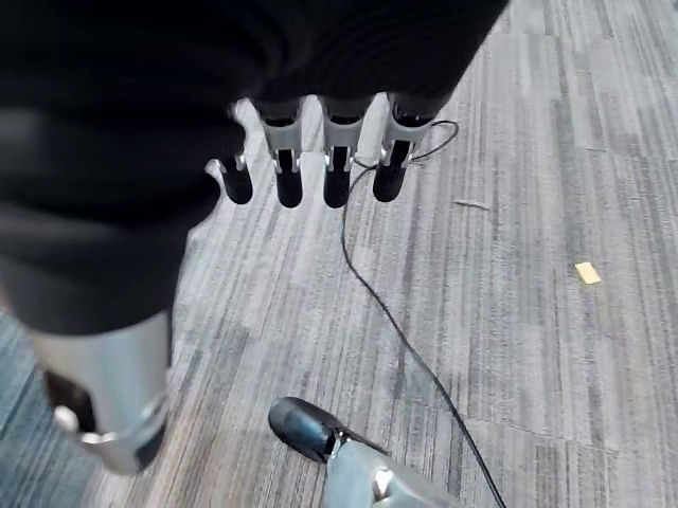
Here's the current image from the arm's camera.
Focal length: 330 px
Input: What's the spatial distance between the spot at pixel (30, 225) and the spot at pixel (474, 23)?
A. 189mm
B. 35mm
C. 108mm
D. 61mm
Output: C
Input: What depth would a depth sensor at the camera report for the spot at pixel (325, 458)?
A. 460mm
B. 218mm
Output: A
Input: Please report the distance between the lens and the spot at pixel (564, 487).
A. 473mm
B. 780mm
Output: A
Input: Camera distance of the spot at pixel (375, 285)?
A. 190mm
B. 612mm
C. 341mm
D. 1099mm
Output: B
